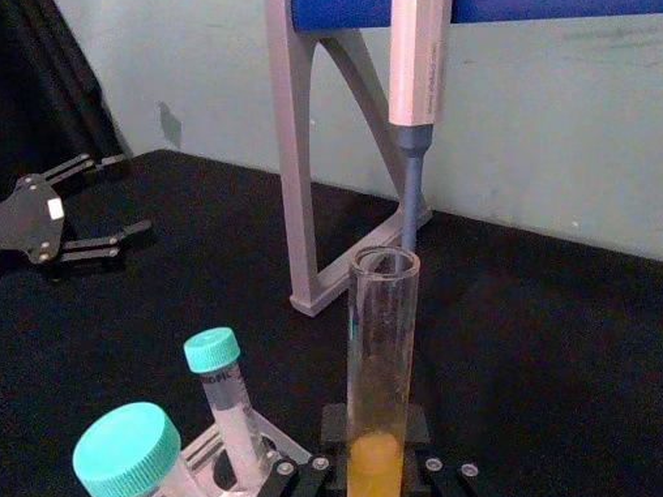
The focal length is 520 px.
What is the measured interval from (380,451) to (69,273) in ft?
0.938

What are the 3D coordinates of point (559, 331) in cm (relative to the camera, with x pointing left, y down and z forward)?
(-15.2, 5.6, 33.6)

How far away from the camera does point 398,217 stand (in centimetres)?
48.0

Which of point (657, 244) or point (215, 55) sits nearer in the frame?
point (657, 244)

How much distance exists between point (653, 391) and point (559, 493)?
8.7cm

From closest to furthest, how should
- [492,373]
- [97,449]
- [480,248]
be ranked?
[97,449]
[492,373]
[480,248]

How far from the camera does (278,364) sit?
373 millimetres

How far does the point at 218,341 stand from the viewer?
212mm

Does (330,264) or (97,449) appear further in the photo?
(330,264)

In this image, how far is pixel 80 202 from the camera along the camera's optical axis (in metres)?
0.739

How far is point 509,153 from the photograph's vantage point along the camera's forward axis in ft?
1.364

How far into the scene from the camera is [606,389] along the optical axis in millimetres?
291

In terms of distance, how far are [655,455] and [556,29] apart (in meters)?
0.269

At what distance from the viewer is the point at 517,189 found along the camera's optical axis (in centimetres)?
43.0

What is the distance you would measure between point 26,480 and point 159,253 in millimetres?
265

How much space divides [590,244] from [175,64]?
0.571 metres

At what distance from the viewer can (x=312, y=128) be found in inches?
22.61

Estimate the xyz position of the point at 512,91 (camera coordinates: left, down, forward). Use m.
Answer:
(-0.137, -0.119, 0.387)

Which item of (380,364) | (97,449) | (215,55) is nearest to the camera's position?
(380,364)

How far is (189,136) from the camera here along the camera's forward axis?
2.588 ft

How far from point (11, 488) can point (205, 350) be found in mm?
224

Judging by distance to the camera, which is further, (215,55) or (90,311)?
(215,55)

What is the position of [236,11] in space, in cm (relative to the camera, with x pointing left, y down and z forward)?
(10.2, -25.7, 56.0)
